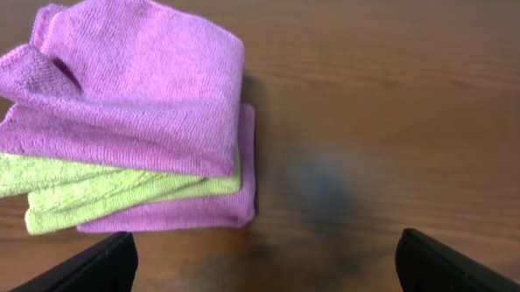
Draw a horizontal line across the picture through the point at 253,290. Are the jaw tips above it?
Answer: Yes.
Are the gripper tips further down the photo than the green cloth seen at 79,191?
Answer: Yes.
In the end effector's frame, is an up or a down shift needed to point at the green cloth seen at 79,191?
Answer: Down.
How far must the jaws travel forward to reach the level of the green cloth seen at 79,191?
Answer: Around 9.0cm.
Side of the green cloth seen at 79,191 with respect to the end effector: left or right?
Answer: Left.
